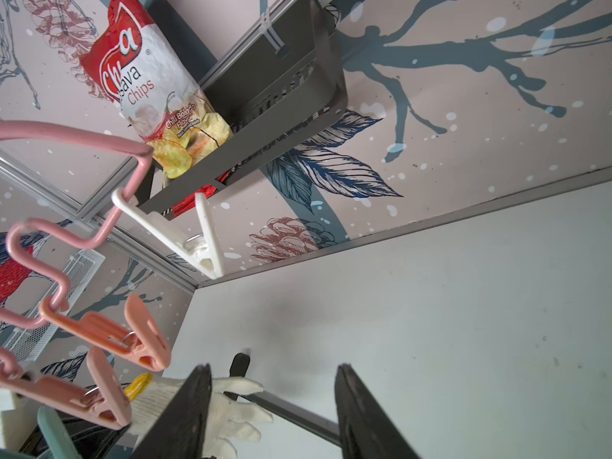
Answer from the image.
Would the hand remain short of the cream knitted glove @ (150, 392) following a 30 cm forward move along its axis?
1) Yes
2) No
2
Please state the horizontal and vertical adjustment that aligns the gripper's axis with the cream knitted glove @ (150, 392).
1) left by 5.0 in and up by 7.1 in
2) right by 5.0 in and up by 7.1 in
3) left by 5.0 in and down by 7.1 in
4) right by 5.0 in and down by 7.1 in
3
